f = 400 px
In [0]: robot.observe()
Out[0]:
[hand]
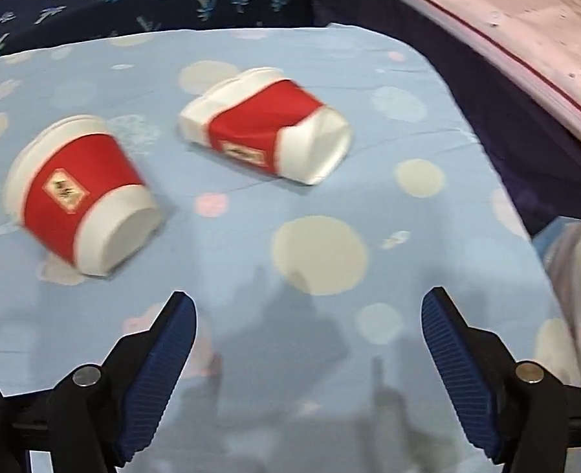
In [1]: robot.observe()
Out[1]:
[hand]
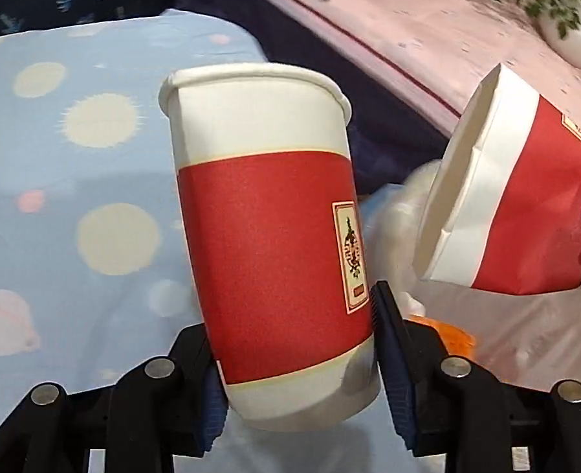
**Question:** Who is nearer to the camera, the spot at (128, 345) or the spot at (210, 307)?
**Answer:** the spot at (210, 307)

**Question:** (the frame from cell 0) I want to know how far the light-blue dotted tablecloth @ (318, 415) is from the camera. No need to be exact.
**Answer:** about 17 cm

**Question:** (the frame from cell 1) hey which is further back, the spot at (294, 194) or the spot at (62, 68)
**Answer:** the spot at (62, 68)

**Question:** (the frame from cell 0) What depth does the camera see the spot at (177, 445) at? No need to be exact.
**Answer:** about 16 cm

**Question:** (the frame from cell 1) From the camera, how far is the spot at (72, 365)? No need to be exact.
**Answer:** about 19 cm

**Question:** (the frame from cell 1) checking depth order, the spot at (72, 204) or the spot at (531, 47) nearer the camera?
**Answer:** the spot at (72, 204)

